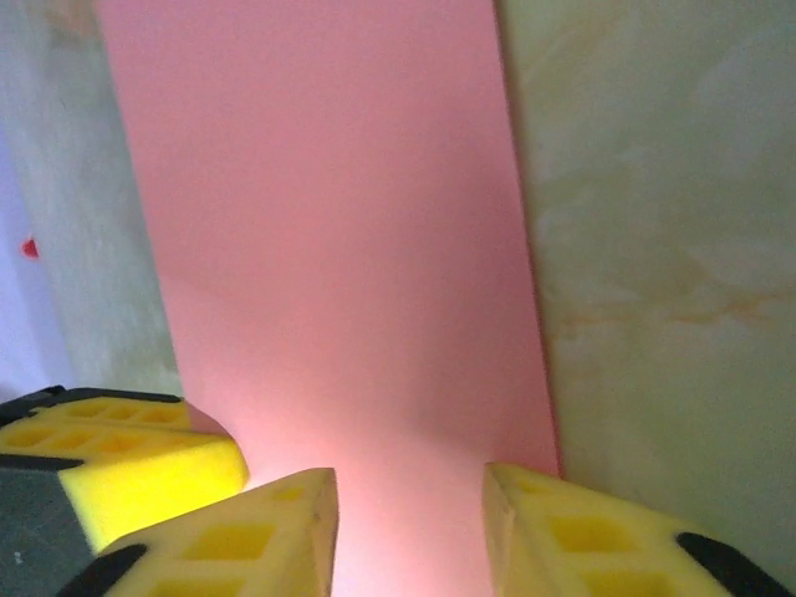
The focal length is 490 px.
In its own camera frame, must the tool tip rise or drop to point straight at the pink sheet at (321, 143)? Up
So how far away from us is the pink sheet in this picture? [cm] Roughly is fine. ~10 cm
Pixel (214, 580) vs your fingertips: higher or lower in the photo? Lower
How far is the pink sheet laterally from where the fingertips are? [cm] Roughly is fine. 2 cm left
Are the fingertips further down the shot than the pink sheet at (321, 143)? Yes
